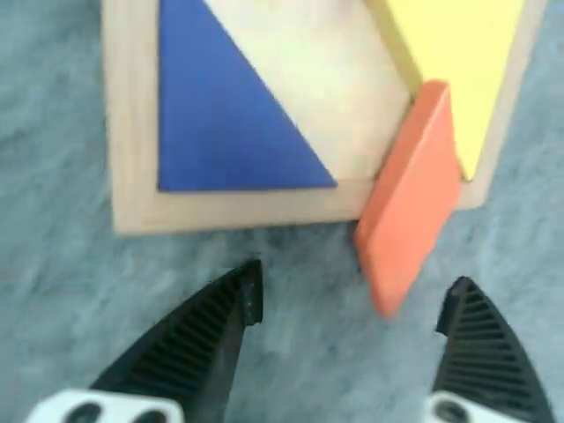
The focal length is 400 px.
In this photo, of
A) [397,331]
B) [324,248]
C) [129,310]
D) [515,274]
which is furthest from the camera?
[515,274]

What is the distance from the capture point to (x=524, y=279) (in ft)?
0.639

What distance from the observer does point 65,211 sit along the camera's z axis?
0.302 feet

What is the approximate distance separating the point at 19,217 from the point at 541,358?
10.66 inches

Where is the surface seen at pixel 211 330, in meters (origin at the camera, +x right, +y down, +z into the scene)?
(-0.019, 0.028, 0.094)

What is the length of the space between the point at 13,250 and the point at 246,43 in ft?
0.236

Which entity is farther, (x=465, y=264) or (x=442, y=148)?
(x=465, y=264)

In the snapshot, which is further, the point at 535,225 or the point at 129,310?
the point at 535,225

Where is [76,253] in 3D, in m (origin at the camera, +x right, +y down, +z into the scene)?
(-0.052, 0.010, 0.097)

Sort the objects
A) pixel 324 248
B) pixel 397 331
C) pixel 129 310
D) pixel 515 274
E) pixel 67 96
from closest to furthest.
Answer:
1. pixel 67 96
2. pixel 129 310
3. pixel 324 248
4. pixel 397 331
5. pixel 515 274

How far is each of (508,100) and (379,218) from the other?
6.3cm

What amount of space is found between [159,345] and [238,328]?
0.080ft

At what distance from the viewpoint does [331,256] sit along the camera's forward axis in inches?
5.26

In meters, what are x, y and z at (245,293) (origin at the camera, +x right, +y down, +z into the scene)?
(-0.012, 0.022, 0.110)

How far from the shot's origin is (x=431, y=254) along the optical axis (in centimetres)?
15.5

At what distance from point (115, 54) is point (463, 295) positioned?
104 millimetres

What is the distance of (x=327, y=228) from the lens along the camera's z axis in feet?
0.421

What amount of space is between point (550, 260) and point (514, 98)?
10.5 centimetres

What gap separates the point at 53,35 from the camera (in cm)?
8.0

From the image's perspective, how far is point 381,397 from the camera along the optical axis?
0.176m

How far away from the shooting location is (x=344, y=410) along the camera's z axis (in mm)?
167

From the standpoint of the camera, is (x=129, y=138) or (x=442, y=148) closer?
(x=129, y=138)

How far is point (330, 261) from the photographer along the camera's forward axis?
0.134 m
